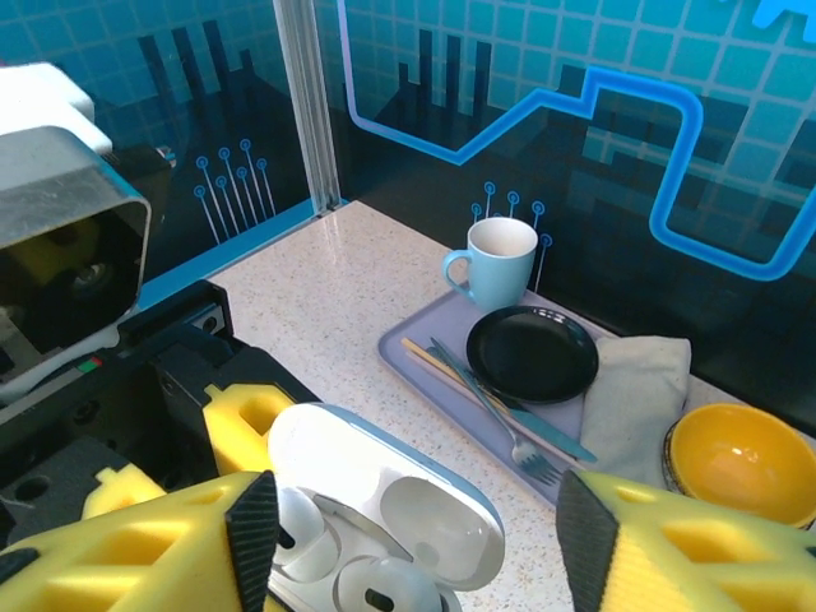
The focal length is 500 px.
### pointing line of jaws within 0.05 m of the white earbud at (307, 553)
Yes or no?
yes

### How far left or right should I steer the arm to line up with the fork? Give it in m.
Around 0.116 m right.

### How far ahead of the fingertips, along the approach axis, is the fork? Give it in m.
Approximately 0.305 m.

